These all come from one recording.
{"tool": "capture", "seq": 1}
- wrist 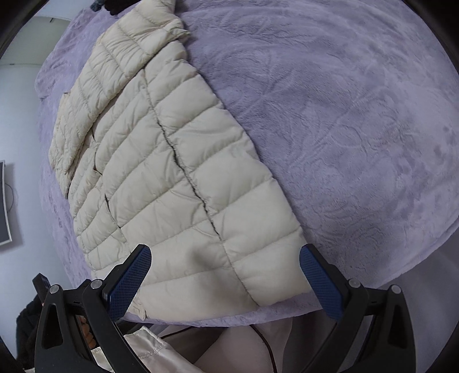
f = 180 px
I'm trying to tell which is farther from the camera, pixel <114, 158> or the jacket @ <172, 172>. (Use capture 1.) Pixel <114, 158>, it's more distant.
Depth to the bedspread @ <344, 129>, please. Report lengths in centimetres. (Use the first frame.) Roughly 11.0 cm.
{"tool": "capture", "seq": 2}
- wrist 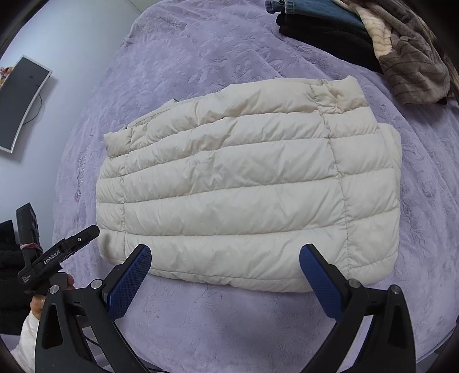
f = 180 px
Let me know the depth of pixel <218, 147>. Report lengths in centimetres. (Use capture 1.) Its depth is about 13.7 cm.
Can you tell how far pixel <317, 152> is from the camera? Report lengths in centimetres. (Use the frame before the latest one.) It's about 12.4 cm away.
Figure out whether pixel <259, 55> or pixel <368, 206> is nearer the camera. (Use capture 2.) That would be pixel <368, 206>.
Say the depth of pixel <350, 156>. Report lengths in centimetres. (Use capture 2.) It's about 13.9 cm away.
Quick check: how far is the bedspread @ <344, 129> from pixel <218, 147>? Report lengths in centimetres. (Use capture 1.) My estimate is 10.5 cm.
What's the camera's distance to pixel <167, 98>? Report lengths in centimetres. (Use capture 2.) About 32.6 cm from the camera.
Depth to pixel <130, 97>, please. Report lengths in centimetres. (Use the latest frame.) 39.3 cm or so.
